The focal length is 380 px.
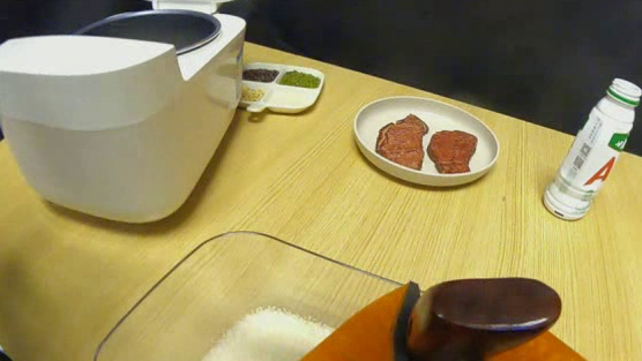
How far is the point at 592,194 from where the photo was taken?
0.332 meters

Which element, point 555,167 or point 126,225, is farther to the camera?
point 555,167

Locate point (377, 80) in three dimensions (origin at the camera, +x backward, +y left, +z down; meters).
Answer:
(-0.674, -0.102, -0.216)

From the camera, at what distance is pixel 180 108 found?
0.286m

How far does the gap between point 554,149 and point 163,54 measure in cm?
55.6

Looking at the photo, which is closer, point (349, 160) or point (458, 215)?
point (458, 215)

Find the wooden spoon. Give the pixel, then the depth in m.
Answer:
(485, 311), 0.074 m

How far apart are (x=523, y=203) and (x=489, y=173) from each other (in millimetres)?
71

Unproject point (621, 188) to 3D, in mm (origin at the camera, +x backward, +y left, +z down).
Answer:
(-414, -434, 31)

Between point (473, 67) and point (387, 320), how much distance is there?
0.653m

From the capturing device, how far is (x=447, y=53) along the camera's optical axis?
646 mm

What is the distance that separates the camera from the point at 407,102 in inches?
21.53

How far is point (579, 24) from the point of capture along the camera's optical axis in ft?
1.528

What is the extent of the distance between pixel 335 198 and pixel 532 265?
221 millimetres

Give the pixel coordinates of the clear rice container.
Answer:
[202,317]

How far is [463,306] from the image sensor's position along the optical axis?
3.07 inches

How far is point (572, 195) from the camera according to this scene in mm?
345

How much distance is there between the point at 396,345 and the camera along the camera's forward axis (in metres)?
0.105

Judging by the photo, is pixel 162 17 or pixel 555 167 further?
pixel 555 167
